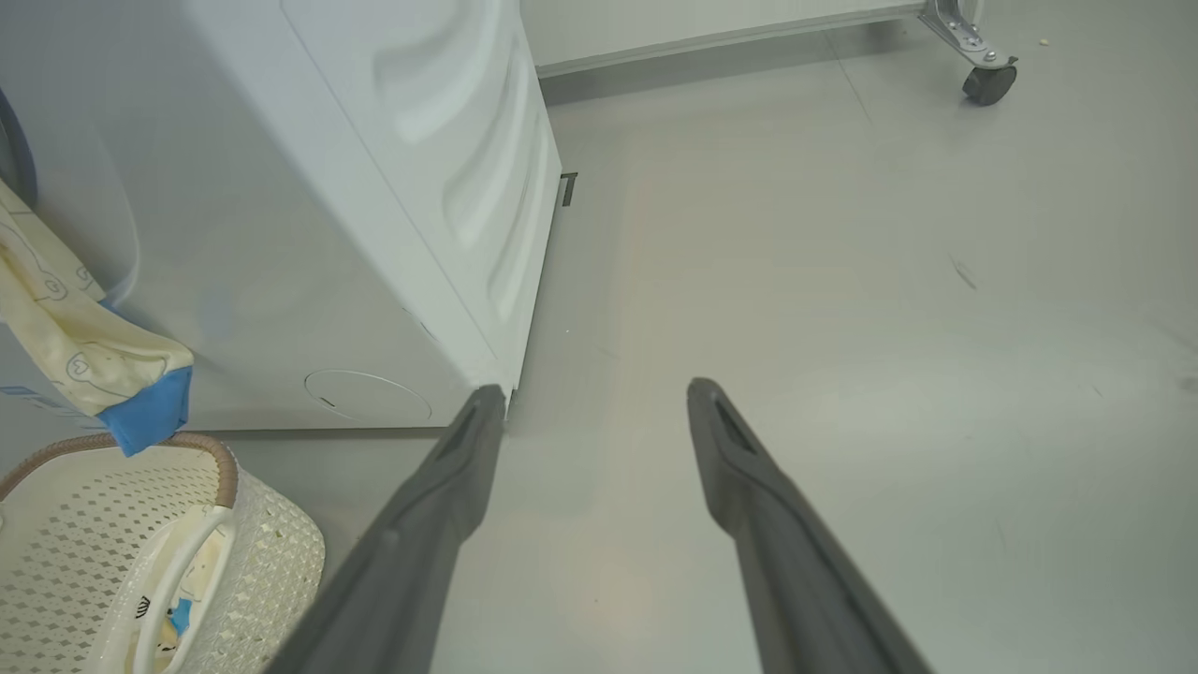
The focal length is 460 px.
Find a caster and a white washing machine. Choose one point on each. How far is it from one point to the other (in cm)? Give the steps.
Caster: pixel (987, 82), depth ≈ 60.4 cm
White washing machine: pixel (293, 165), depth ≈ 21.5 cm
Offset in the image plane ≈ 72.6 cm
Depth offset = 60.4 - 21.5 = 38.9 cm
Total distance = √(offset in the image plane² + depth offset²) = √(72.6² + 38.9²) = 82.4 cm
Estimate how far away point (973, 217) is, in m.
0.519
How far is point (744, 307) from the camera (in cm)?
50.3
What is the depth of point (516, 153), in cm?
49.7
